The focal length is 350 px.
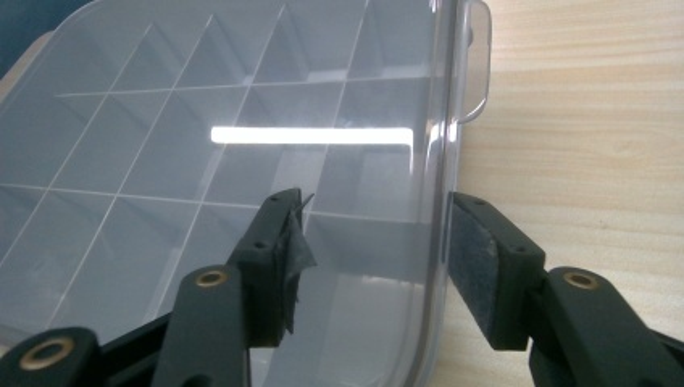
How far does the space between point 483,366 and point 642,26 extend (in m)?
0.242

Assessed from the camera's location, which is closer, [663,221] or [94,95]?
[663,221]

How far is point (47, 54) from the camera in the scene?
26.6 centimetres

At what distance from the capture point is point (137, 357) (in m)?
0.065

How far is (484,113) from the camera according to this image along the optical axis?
233 millimetres

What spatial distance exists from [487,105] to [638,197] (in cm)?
9.9

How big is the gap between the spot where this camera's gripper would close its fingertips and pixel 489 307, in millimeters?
46

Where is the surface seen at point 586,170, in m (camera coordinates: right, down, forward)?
(0.139, -0.013, 0.197)

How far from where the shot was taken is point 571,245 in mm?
181

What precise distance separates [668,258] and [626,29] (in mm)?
159

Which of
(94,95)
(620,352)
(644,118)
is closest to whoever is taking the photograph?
(620,352)

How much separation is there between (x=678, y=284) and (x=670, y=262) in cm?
1.1

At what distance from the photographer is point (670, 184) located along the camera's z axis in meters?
0.182

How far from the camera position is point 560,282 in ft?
0.226

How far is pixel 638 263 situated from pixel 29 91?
1.304 feet

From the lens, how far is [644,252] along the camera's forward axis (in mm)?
171

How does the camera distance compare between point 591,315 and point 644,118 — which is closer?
point 591,315

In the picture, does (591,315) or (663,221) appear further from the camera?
(663,221)

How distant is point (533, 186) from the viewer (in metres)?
0.201

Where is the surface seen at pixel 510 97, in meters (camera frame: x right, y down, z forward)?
(0.113, -0.064, 0.233)

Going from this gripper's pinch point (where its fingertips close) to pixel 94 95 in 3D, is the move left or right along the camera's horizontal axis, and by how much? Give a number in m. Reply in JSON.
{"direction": "left", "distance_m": 0.193}

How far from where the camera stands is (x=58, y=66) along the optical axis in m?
0.264

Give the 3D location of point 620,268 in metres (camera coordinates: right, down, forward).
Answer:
(0.137, 0.037, 0.171)

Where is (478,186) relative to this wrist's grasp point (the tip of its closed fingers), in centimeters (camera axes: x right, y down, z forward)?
(7.3, -1.1, 9.8)

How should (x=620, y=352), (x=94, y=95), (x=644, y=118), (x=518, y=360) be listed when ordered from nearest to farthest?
(x=620, y=352)
(x=518, y=360)
(x=644, y=118)
(x=94, y=95)

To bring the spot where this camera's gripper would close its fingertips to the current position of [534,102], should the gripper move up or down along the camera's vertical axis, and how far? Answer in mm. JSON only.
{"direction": "up", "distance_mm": 66}
